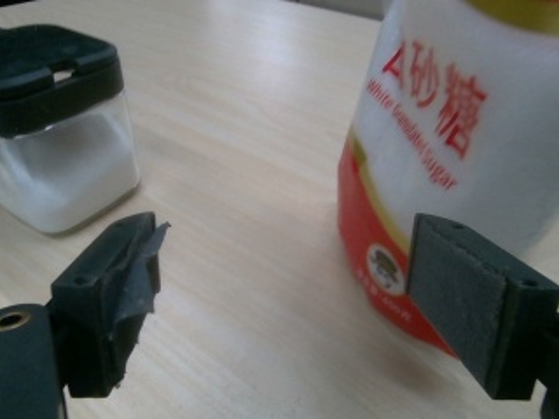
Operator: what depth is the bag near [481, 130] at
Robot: 10.8 cm
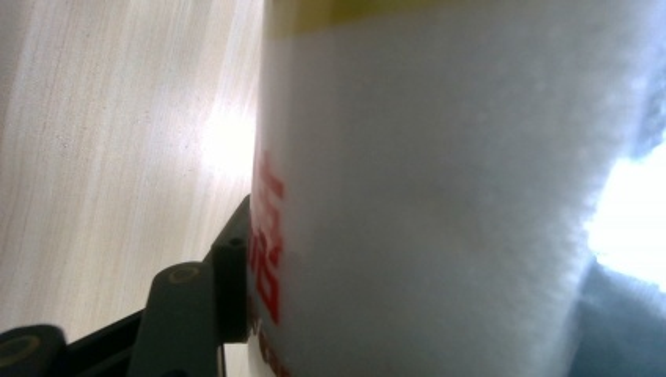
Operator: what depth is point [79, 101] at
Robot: 14.2 cm
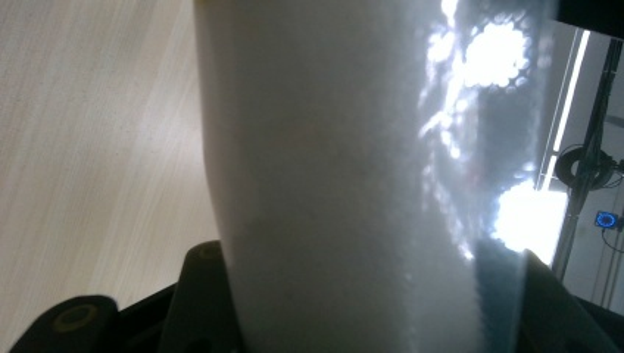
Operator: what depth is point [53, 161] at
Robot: 17.3 cm
